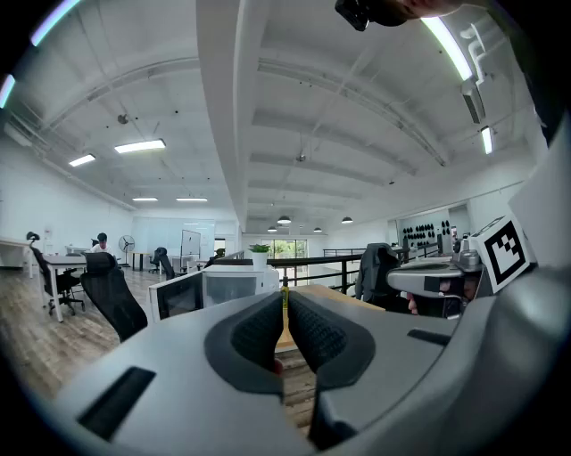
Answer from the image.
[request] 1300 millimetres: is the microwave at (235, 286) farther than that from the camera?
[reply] No.
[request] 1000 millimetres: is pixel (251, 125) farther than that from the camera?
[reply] Yes.
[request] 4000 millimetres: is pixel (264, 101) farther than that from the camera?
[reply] No.
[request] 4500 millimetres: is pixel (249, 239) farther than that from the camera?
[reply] Yes.
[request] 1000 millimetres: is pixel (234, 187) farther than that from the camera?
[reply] Yes.
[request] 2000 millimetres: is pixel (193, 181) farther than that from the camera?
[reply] Yes.
